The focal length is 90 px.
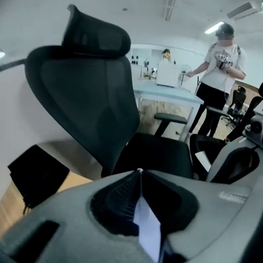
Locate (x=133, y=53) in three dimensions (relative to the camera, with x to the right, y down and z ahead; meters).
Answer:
(0.047, -4.292, 3.764)

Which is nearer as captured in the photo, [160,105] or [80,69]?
[80,69]

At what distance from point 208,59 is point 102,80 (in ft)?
4.442

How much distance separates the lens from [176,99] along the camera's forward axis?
675mm

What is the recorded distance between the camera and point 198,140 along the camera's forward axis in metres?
0.641

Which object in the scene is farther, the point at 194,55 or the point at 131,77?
the point at 194,55

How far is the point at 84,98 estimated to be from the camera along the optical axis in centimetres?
24.0

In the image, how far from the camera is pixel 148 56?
3.748 m

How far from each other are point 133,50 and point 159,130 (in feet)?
17.333

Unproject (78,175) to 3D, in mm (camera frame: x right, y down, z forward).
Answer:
(-113, 93, 161)

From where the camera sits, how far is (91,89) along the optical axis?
258 millimetres

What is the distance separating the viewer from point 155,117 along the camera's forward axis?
617mm

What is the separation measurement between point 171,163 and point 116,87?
0.550 meters

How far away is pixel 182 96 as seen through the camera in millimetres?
663

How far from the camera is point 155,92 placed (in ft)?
2.278

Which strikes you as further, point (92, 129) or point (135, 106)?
point (135, 106)

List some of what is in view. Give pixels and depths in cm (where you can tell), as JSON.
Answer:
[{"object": "dark office chair", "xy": [89, 92], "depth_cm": 25.4}, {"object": "distant desk", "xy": [167, 92], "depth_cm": 72.6}, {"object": "person", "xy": [221, 62]}]

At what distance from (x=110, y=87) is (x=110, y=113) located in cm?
10.9
